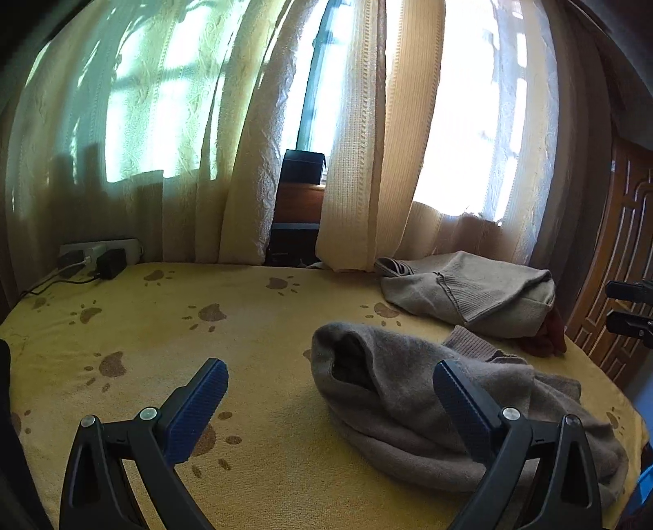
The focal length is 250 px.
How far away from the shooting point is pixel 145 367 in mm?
200

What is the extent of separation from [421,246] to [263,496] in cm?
54.7

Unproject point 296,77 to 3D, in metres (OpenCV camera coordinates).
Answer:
(-0.047, -0.310, 0.275)

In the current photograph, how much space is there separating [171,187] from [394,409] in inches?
17.58

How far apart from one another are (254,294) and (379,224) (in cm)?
23.5

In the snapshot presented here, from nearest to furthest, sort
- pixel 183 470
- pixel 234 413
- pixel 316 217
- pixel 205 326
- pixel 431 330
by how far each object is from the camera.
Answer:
pixel 183 470
pixel 234 413
pixel 205 326
pixel 431 330
pixel 316 217

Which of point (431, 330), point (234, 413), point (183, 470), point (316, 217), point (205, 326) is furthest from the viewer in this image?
point (316, 217)

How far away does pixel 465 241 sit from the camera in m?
0.590

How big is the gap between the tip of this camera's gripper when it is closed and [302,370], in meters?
0.124

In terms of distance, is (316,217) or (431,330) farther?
(316,217)

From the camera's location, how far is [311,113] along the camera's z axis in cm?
48.5

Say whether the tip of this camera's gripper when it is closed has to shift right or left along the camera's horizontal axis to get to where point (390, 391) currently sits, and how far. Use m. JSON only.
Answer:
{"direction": "right", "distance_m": 0.046}

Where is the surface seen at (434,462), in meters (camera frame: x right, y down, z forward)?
(0.076, 0.128, 0.136)

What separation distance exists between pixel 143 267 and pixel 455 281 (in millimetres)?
561

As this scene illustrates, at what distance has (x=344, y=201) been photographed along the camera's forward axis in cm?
36.4

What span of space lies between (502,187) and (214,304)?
0.747m

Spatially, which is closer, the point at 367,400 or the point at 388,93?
the point at 367,400

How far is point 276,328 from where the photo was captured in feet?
0.950

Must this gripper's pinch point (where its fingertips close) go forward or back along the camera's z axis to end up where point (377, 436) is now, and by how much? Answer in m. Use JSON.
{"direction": "forward", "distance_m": 0.033}

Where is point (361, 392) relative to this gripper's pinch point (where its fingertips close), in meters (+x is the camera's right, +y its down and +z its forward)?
(0.025, 0.046, 0.047)

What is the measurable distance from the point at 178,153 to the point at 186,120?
5.8cm

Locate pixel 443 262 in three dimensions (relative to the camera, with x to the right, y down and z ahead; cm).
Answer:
(23.2, -4.8, 47.3)

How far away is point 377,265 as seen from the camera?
0.437 m

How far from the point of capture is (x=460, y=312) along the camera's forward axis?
33.9cm

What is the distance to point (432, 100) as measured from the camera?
0.989 ft

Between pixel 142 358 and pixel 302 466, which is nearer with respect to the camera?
pixel 302 466

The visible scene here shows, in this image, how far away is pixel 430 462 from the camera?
137 millimetres
